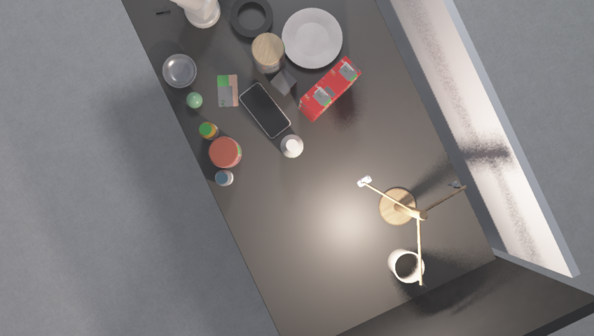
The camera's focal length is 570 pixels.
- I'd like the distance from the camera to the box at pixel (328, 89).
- Around 4.5 ft.
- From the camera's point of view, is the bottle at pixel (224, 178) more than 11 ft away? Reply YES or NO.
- NO
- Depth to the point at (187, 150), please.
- The camera is 7.4 ft from the point at (187, 150).
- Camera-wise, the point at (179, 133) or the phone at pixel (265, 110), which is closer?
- It looks like the phone at pixel (265, 110) is nearer.
